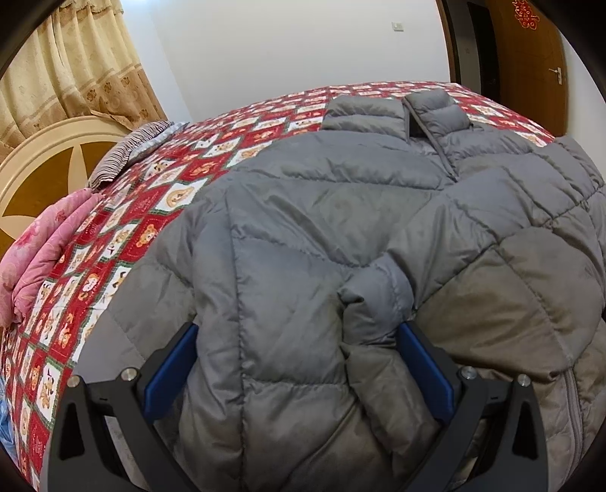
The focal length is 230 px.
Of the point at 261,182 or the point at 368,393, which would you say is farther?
the point at 261,182

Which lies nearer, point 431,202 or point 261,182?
point 431,202

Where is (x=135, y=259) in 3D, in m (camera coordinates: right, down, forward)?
(-0.211, 0.002, 0.252)

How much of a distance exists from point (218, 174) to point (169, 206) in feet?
0.314

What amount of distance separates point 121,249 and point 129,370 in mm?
291

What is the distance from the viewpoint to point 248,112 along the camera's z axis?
743 mm

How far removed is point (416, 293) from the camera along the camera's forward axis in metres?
0.101

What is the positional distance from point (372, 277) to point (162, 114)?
6.479 ft

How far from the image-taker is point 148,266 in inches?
6.96

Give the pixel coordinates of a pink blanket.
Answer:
[38,260]

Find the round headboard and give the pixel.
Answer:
(46, 163)

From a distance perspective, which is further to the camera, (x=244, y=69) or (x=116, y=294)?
(x=244, y=69)

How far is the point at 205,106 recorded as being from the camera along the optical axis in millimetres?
1758

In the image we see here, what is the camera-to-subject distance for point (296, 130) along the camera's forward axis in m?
0.389

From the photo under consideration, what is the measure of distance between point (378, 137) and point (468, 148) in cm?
10.7

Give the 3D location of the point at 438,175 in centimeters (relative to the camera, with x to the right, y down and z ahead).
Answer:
(12.2, -7.0, 16.3)

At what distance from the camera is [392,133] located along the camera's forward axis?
218 mm

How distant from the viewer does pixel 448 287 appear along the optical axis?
9.6cm

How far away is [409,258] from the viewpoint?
4.04 inches
